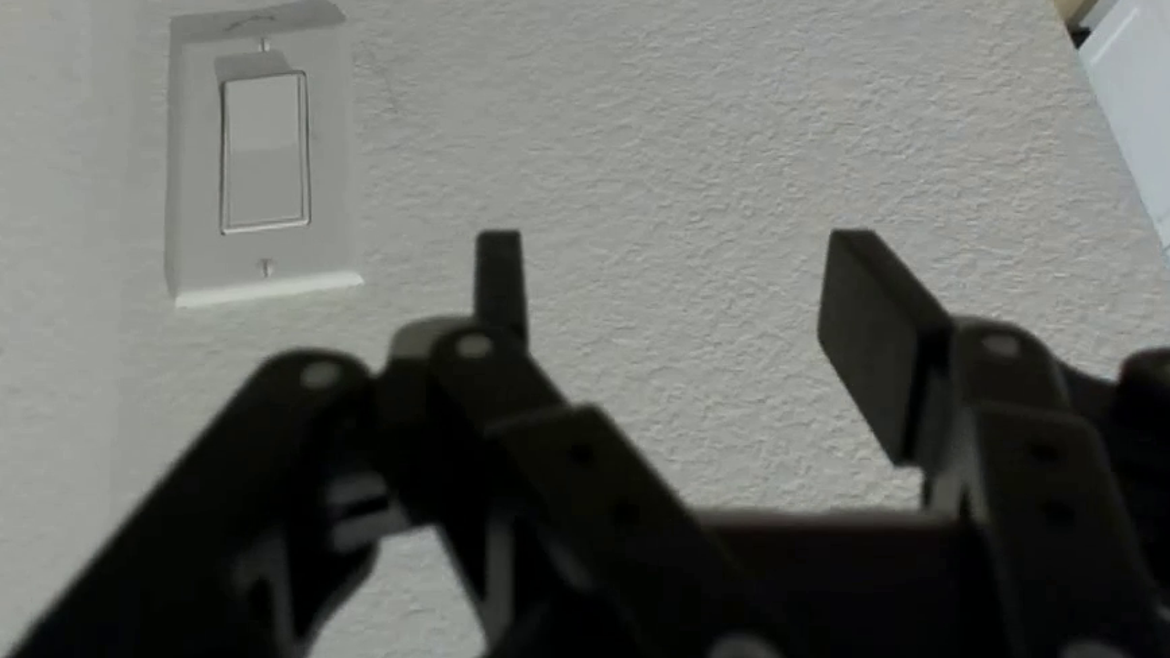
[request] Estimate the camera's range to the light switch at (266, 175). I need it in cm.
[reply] 37.2 cm
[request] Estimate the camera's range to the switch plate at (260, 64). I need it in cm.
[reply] 39.4 cm
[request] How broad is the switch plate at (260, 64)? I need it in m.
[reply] 0.070 m
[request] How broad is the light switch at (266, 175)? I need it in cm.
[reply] 3.2 cm
